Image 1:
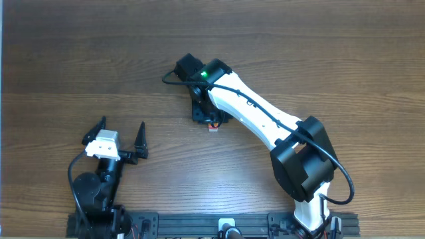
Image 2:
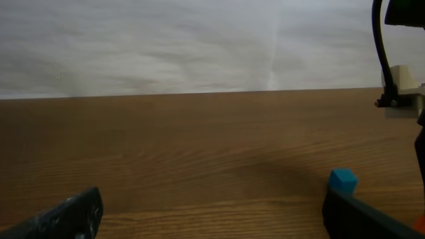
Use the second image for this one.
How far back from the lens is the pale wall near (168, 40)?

56.3 centimeters

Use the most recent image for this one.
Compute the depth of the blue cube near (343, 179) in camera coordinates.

32.1 centimeters

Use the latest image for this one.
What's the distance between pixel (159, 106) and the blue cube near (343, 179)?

41.9 centimeters

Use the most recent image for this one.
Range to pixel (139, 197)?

31.7 centimeters

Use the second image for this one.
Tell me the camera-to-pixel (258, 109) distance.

56.6 centimeters

